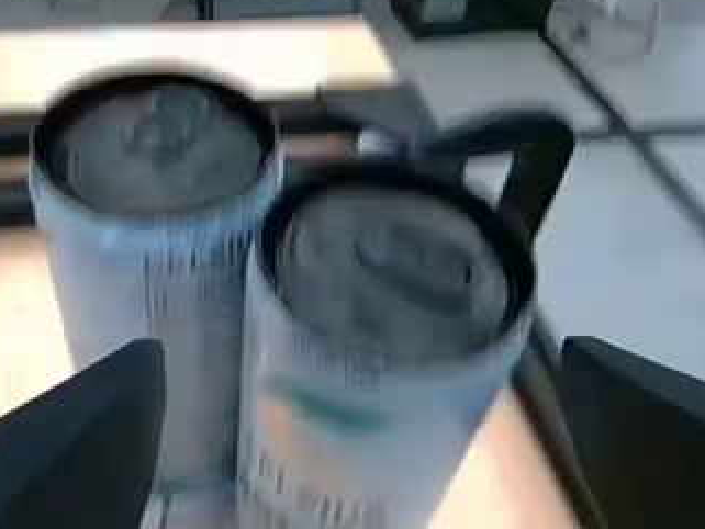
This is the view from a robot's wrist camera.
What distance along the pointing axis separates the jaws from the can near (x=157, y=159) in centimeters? ~5.8 centimetres.
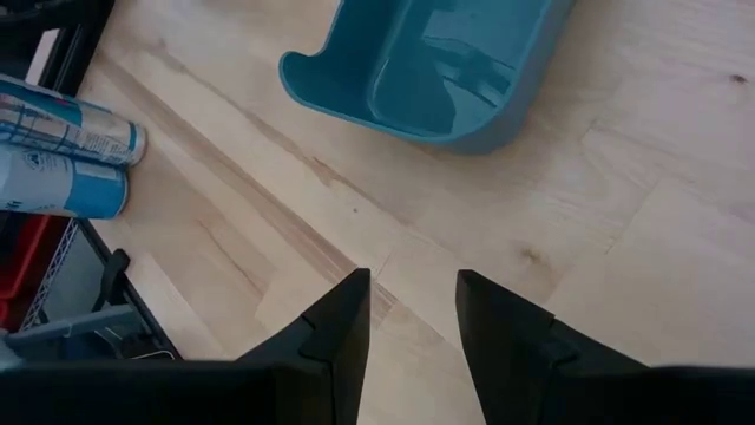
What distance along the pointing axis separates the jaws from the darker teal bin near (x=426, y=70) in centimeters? ~19.1 centimetres.
